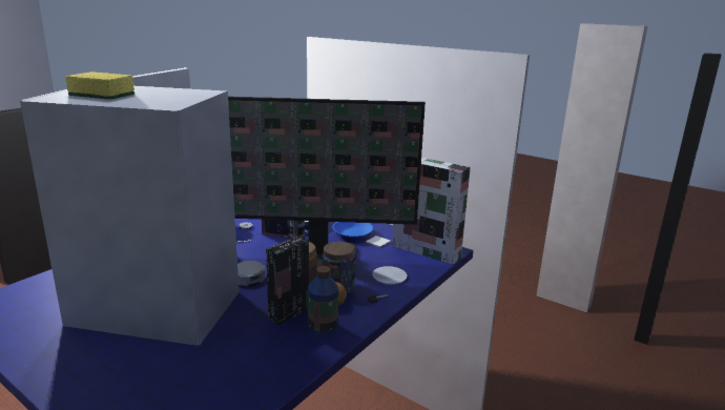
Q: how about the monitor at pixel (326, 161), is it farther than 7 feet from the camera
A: nope
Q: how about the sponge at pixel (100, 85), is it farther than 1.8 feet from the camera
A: yep
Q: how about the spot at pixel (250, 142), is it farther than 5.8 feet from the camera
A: nope
